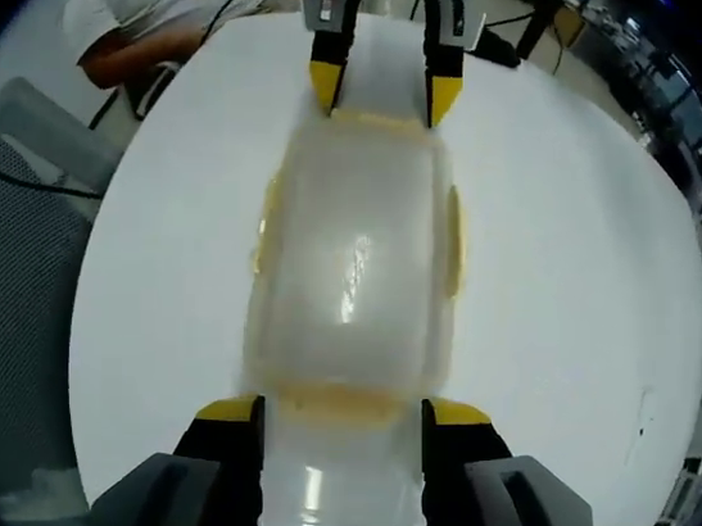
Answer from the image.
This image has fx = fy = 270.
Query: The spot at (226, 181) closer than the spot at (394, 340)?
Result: No.
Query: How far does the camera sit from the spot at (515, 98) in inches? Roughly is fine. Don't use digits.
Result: Eight inches.
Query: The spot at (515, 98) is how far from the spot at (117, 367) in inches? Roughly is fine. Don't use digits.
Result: Seventeen inches.
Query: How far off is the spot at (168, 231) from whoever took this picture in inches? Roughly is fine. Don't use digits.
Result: Six inches.
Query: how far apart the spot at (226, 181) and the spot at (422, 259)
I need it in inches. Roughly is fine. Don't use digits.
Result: Five inches.
